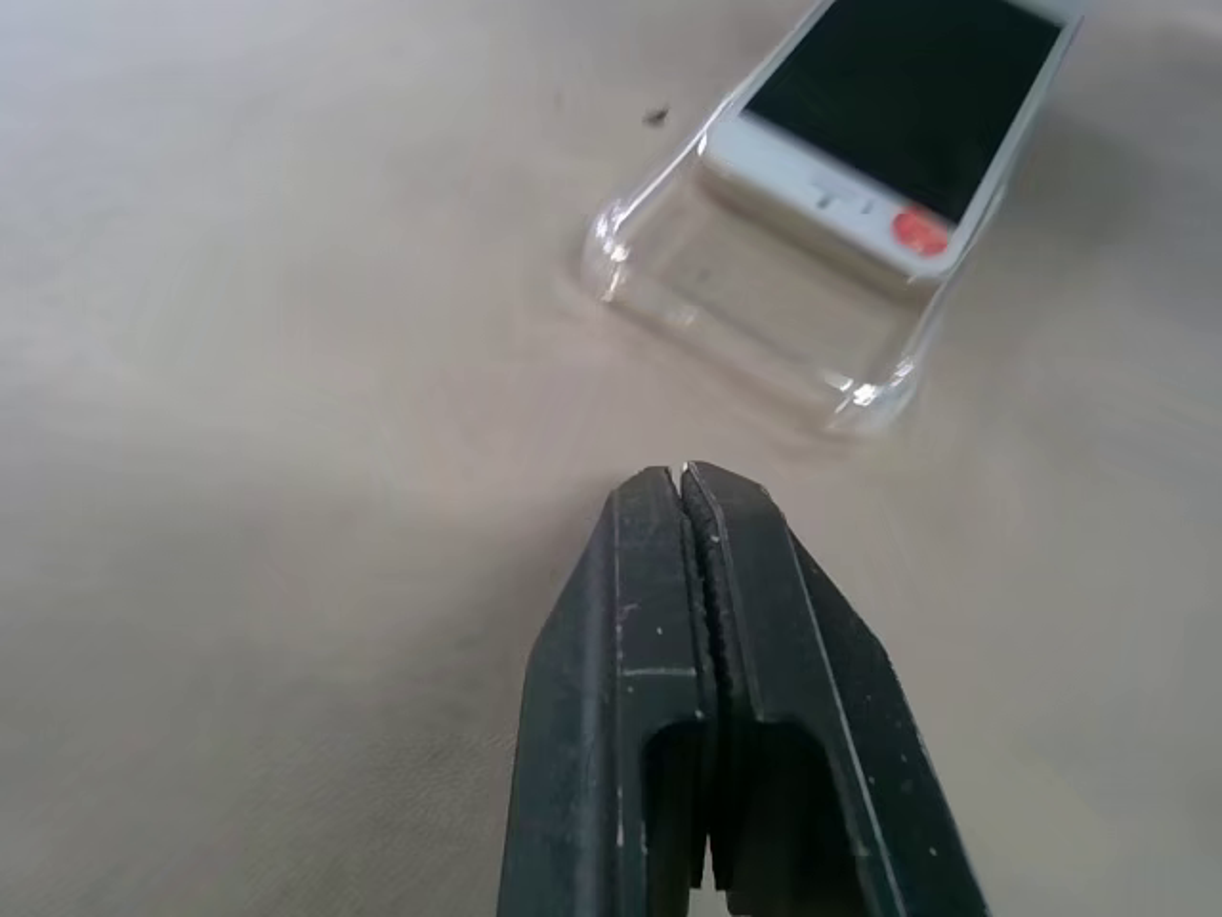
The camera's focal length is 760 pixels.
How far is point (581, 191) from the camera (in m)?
0.142
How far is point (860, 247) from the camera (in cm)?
14.2
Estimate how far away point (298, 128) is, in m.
0.135
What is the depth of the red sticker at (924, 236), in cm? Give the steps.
Real size ≈ 1.1 cm
Opposite edges: (896, 216), (944, 251)
Apparent size = √((944 - 896)² + (251 - 216)²) = 59 px
Depth = focal length · real size / apparent size = 760 · 1.1 / 59 = 14.2 cm
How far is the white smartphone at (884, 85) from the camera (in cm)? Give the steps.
Real size ≈ 5.5 cm
Opposite edges: (791, 35), (1015, 156)
Apparent size = √((1015 - 791)² + (156 - 35)²) = 255 px
Depth = focal length · real size / apparent size = 760 · 5.5 / 255 = 16.4 cm
